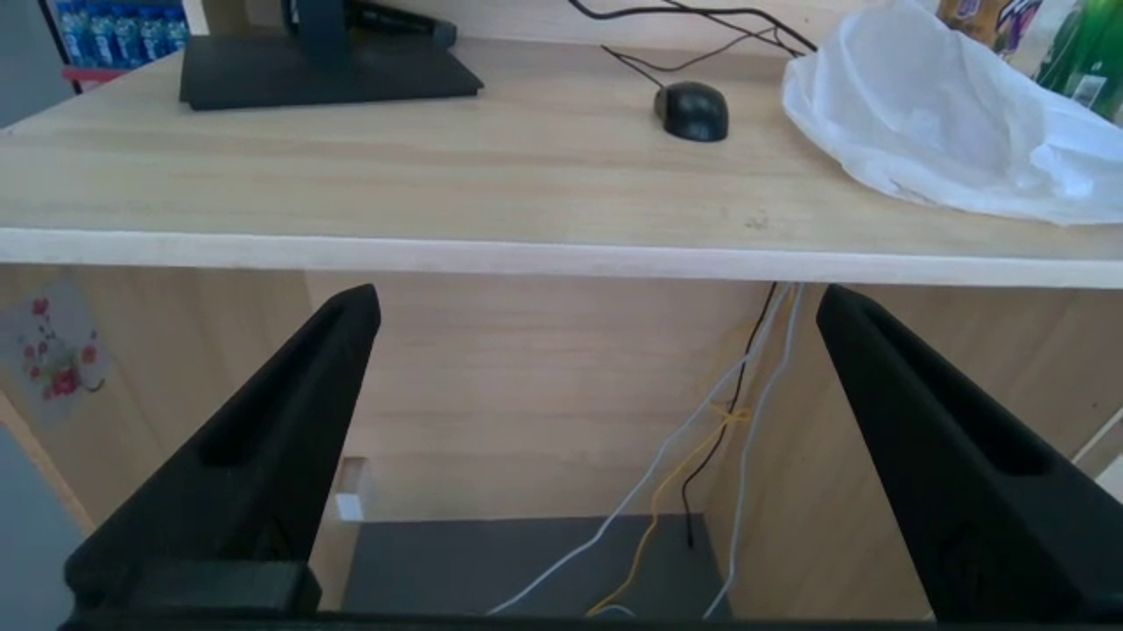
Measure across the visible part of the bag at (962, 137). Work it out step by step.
True size ≈ 21.9 cm
Edge pixels: (819, 51), (1102, 223)
Size in the image = √((1102 - 819)² + (223 - 51)²) = 331 px
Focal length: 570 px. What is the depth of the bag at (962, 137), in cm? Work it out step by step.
Depth = focal length · true size / size in the image = 570 · 21.9 / 331 = 37.7 cm
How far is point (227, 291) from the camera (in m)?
0.58
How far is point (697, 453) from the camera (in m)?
1.10
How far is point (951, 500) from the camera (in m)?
0.09
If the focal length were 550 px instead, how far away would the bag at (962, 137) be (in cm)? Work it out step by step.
Depth = focal length · true size / size in the image = 550 · 21.9 / 331 = 36.4 cm
